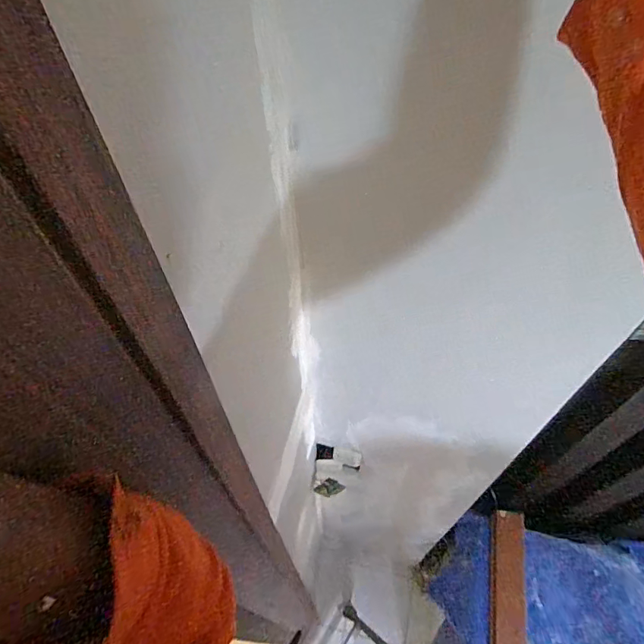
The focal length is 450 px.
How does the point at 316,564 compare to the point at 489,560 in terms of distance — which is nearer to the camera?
the point at 489,560

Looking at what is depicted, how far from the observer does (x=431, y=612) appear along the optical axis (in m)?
2.018

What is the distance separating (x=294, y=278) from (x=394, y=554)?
1890 mm

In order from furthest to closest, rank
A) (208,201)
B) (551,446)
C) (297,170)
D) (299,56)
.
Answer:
(551,446)
(297,170)
(299,56)
(208,201)

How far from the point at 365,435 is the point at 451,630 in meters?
0.964

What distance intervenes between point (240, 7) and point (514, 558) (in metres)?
1.727

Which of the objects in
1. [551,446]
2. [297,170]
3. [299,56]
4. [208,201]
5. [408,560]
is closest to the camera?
[208,201]

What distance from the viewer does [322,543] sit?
2198 millimetres

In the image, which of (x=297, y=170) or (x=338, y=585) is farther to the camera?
(x=338, y=585)

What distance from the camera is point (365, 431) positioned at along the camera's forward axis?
1.170 m

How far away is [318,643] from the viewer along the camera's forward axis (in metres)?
2.073

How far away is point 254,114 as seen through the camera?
1.409 ft

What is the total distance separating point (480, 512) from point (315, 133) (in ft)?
4.874

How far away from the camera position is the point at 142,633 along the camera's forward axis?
281 mm

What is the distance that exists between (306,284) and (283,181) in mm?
217

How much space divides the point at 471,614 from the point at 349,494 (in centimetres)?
71.5

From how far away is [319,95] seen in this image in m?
0.492

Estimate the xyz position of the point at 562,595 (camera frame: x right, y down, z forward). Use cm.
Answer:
(78.5, 89.1, 142.8)

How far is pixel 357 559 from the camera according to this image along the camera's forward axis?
7.088 ft

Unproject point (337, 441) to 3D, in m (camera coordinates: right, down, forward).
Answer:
(0.042, 0.317, 1.211)

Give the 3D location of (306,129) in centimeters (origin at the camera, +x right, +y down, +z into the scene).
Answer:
(-1.6, -22.0, 52.2)

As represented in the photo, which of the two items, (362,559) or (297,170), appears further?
(362,559)

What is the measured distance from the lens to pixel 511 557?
152.2cm
